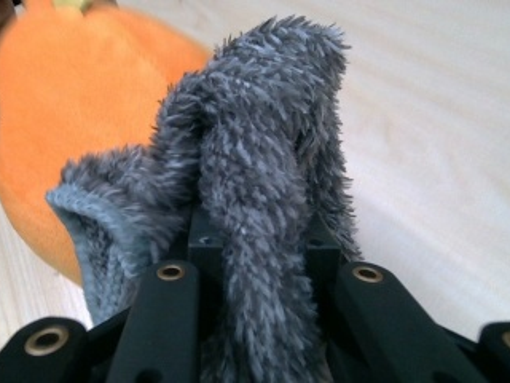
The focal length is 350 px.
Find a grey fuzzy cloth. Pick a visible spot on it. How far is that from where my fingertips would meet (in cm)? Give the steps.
Where the fingertips would meet: pixel (242, 211), depth ≈ 11.2 cm
Grey fuzzy cloth: pixel (244, 153), depth ≈ 7.7 cm
Ahead = object depth − fingertip depth = 7.7 − 11.2 = -3.5 cm
Right of the fingertips ≈ -0.2 cm
Down from the fingertips ≈ -1.5 cm
Distance = √(ahead² + right² + down²) = √((-3.5)² + (-0.2)² + (-1.5)²) = 3.8 cm
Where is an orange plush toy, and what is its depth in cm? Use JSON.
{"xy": [90, 66], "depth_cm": 13.3}
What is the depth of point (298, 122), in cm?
8.3
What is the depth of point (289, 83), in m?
0.080
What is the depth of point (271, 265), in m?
0.070
